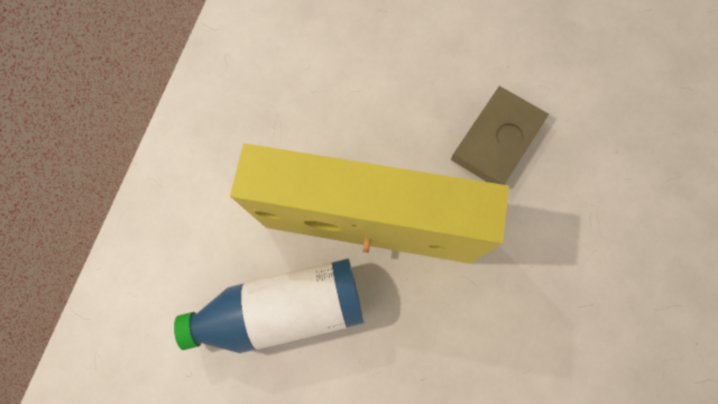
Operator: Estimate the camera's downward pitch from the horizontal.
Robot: ~75 degrees.
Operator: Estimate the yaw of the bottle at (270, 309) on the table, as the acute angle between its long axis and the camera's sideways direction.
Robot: ~13 degrees.
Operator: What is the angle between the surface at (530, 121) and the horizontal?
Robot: ~0 degrees.
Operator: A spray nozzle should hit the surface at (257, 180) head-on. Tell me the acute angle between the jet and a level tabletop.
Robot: ~90 degrees.
